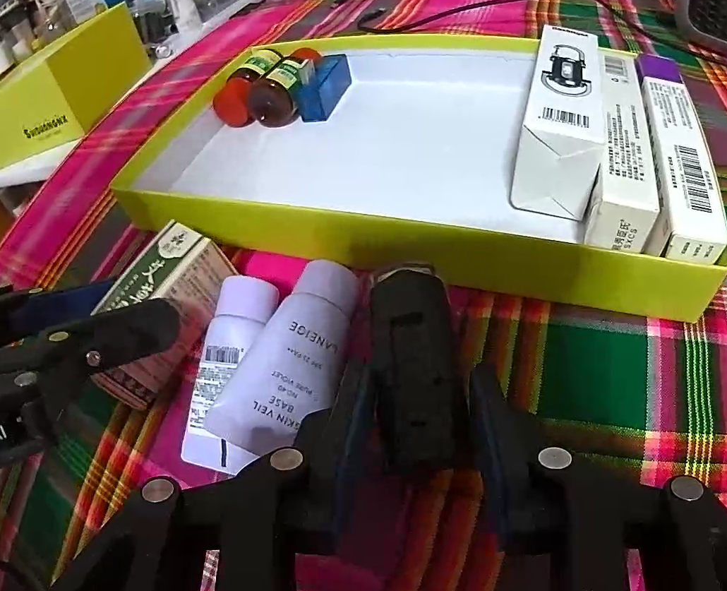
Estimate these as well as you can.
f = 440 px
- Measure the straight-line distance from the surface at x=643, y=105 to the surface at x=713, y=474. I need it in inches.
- roughly 6.1 inches
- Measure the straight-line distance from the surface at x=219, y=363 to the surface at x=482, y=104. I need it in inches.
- roughly 7.4 inches
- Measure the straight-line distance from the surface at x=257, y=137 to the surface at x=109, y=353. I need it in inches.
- roughly 6.7 inches
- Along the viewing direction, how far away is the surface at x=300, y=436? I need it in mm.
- roughly 95 millimetres
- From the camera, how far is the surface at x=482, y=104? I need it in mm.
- roughly 218 millimetres
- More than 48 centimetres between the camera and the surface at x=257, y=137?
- no
